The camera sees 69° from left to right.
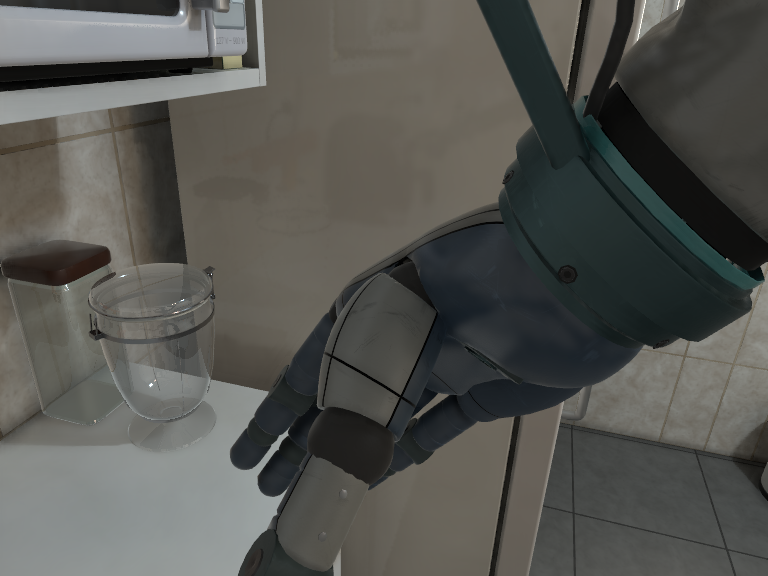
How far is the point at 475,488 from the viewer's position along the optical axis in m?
1.084

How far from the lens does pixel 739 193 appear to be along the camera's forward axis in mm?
98

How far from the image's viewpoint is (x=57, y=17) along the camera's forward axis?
1.277 feet

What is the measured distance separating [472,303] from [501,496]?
3.417ft

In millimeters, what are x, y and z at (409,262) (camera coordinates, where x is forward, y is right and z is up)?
(163, 7, 7)

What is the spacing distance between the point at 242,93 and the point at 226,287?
36.2 cm

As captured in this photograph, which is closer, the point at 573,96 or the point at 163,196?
the point at 573,96

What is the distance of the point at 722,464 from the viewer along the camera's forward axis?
220.4 centimetres

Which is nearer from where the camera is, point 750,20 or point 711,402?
point 750,20

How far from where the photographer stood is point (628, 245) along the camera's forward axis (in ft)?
0.353

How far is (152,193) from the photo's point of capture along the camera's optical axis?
1.110 m

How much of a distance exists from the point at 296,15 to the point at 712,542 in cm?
203.7

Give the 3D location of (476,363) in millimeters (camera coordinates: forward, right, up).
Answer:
(180, 30, -24)

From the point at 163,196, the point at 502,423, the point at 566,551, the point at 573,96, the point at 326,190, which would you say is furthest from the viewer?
the point at 566,551

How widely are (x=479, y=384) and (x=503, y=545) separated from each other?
107.4 cm

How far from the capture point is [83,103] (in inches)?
18.49

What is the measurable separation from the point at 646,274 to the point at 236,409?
0.913m

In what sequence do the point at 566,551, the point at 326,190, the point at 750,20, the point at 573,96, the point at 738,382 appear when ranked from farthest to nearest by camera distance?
the point at 738,382 > the point at 566,551 > the point at 326,190 > the point at 573,96 > the point at 750,20

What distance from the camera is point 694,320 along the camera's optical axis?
0.375 ft

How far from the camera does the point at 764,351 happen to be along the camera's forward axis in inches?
80.66

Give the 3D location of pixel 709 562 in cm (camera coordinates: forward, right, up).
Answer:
(178.3, 104.6, -88.2)

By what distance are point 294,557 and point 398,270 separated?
78mm

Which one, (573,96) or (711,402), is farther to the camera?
(711,402)
